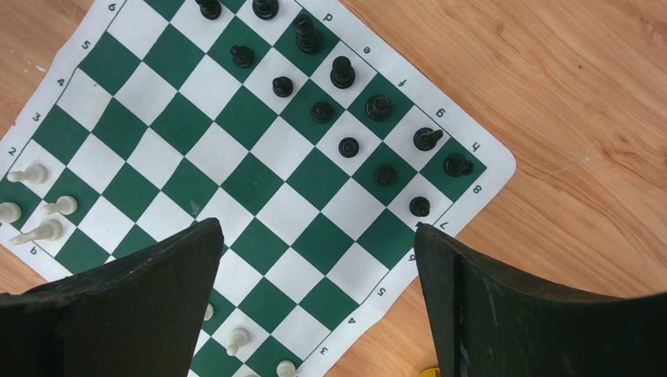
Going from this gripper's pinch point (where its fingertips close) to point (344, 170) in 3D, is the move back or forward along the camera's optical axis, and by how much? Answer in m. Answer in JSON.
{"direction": "forward", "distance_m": 0.116}

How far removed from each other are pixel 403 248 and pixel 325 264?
6.4 cm

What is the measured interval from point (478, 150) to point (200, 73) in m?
0.22

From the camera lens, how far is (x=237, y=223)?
27.6cm

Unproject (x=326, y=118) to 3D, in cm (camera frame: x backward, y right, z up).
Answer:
(-25.5, -0.3, 5.1)

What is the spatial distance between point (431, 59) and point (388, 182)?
0.10 metres

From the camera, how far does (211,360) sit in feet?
0.96

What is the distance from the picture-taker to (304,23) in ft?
0.70

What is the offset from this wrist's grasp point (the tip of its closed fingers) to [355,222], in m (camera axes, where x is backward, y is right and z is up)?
(-0.121, 0.026, -0.011)

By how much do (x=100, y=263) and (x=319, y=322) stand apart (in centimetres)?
19.6

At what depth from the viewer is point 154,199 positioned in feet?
0.91

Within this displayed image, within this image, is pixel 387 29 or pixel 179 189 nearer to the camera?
pixel 387 29

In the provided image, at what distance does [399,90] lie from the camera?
255 mm

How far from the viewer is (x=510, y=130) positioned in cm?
25.6

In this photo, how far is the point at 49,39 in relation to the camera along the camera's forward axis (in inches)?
10.59

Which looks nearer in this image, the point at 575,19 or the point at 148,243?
the point at 575,19

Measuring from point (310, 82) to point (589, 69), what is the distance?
0.680 ft

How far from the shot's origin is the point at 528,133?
0.837 ft

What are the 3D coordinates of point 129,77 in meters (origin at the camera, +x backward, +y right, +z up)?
(-0.267, -0.160, 0.087)

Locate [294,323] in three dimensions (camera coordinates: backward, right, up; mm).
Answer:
(-285, -30, -116)

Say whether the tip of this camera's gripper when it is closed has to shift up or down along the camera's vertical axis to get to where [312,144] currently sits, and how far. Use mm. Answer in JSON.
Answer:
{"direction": "up", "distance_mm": 51}

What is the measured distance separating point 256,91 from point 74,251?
0.21 m

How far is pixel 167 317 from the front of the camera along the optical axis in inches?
3.90

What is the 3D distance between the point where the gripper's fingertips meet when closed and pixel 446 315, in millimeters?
65
